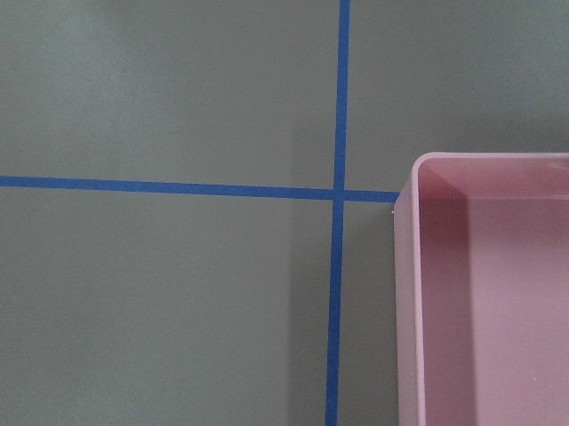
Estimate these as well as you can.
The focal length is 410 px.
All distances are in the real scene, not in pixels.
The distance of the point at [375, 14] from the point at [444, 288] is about 0.270 m.
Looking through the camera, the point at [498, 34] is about 0.397 m away.
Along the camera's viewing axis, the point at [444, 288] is 0.360 m out.
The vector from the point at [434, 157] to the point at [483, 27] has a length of 0.211 m.
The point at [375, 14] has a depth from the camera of 0.405 m.
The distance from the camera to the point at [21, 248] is 0.383 m.
